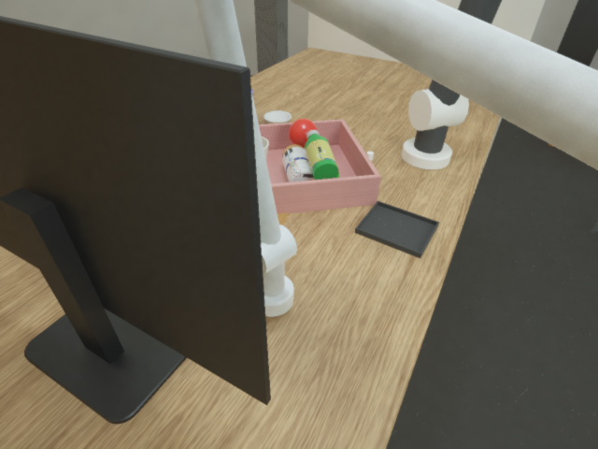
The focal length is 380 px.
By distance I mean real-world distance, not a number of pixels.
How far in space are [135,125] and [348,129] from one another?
80.8 cm

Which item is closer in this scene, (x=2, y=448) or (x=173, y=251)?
(x=173, y=251)

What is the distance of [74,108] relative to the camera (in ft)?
0.927

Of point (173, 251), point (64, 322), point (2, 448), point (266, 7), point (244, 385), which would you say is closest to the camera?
point (173, 251)

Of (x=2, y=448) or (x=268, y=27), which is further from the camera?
(x=268, y=27)

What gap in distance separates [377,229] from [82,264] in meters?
0.548

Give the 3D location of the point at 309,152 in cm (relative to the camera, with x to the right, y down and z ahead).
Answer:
(2.4, -16.4, 86.5)

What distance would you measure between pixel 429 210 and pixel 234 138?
0.726 meters

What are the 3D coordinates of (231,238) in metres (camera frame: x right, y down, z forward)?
(-0.048, 0.010, 0.273)

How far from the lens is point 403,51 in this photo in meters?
0.258

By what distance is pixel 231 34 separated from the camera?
1.396 ft

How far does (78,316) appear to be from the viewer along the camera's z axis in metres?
0.492

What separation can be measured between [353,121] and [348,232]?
0.556 metres

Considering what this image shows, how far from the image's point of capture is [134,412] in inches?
19.59

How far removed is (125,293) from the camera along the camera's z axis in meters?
0.437

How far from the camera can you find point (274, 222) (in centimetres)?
54.2

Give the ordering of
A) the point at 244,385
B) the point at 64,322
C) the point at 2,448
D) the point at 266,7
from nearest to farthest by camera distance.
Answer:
the point at 244,385, the point at 2,448, the point at 64,322, the point at 266,7

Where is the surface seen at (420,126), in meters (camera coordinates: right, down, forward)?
(0.301, -0.243, 0.952)

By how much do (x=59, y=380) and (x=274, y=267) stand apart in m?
0.333

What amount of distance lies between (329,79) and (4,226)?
49.84 inches

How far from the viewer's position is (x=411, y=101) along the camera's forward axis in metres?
0.964

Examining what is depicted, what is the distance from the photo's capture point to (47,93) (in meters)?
0.289
